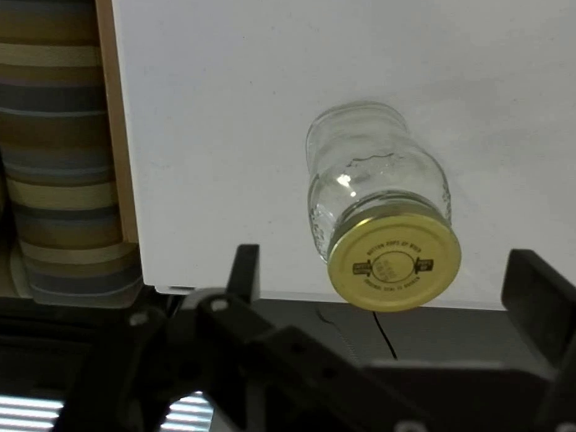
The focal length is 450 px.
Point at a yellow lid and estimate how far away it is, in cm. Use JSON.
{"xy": [393, 262], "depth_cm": 22.4}
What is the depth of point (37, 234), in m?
0.475
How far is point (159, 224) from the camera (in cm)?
41.4
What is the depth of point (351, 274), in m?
0.228
